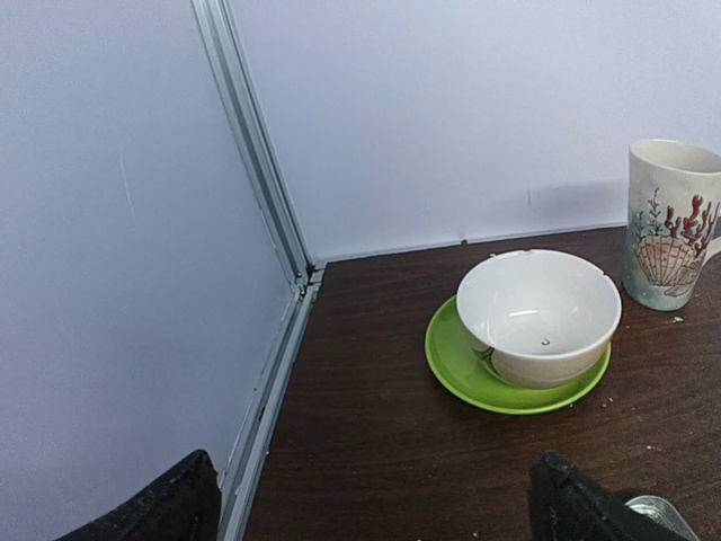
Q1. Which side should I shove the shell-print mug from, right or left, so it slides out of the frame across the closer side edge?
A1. Left.

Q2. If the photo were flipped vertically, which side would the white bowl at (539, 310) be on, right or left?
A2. Right.

